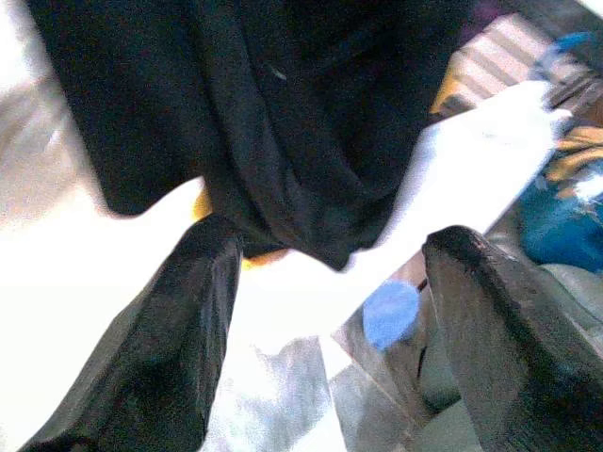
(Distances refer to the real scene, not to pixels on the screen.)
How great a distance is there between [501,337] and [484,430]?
2.0cm

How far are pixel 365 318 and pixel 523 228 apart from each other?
469 mm

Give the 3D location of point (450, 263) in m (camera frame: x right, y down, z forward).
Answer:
(0.034, 0.009, 0.085)

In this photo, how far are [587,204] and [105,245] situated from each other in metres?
1.079

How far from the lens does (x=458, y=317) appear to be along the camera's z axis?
0.267ft

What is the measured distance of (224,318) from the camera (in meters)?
0.085

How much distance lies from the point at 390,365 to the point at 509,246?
429 millimetres

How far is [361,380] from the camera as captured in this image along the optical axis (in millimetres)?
925

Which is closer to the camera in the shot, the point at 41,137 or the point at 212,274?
the point at 212,274

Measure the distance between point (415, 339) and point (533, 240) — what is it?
0.408 metres

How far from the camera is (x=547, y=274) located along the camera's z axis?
0.808 meters

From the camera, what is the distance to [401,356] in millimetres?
1031

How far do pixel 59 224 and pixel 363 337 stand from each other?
0.778 m

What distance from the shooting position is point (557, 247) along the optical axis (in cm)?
85.8

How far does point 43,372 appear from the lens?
65.8cm

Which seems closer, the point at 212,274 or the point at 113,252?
the point at 212,274

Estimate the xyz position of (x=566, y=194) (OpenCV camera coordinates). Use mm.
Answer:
(641, -70, 908)

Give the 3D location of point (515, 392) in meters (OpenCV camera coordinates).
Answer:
(0.035, 0.027, 0.061)

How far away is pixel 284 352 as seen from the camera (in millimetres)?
877

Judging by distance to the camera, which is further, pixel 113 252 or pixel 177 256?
pixel 113 252

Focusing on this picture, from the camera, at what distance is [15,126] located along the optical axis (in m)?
0.910
